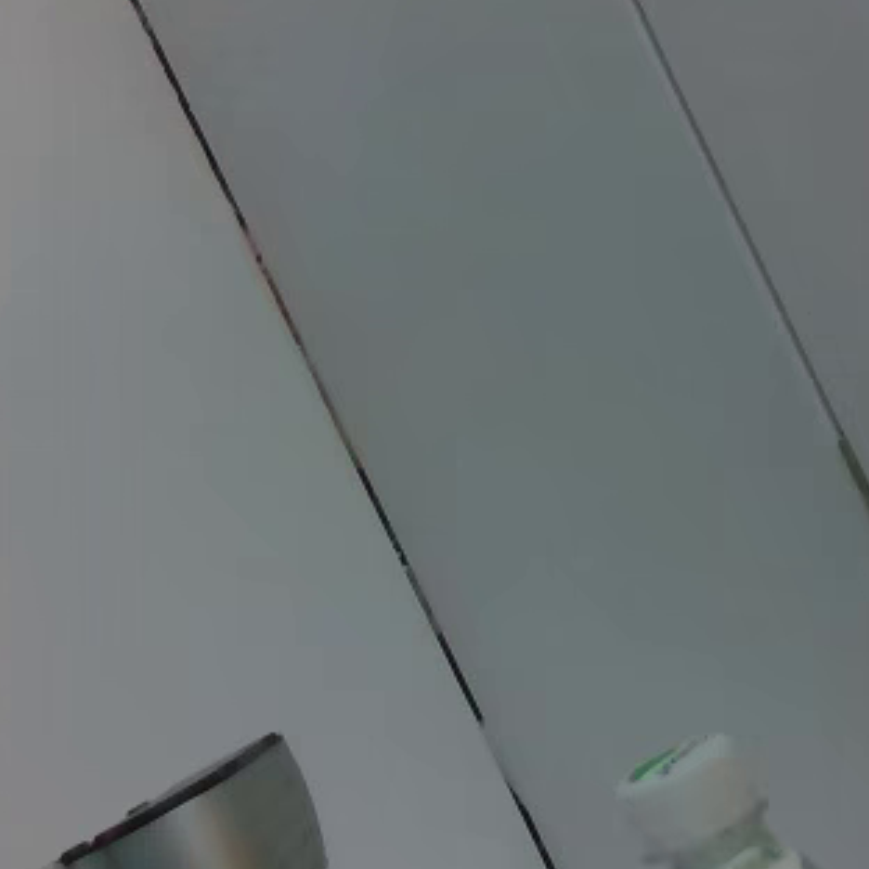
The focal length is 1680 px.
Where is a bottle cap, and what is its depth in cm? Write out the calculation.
Position in the image: (692, 792)
Edge pixels: (633, 821), (742, 766)
Size in the image = √((742 - 633)² + (821 - 766)²) = 122 px
Physical size ≈ 2.9 cm
Distance = focal length × physical size / size in the image = 1680 × 2.9 / 122 = 39.9 cm
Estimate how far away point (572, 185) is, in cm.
73.9
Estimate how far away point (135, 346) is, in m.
0.943
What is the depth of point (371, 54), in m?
0.823
